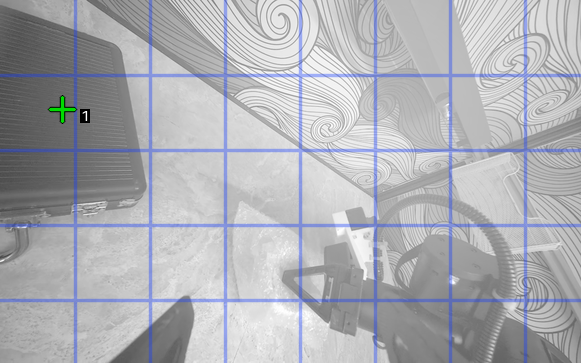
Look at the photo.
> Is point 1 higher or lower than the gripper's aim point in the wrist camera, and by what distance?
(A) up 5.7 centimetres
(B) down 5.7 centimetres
(A) up 5.7 centimetres
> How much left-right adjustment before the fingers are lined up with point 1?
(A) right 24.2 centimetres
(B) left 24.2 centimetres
(B) left 24.2 centimetres
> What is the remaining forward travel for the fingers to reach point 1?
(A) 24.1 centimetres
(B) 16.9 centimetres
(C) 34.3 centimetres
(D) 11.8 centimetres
(B) 16.9 centimetres
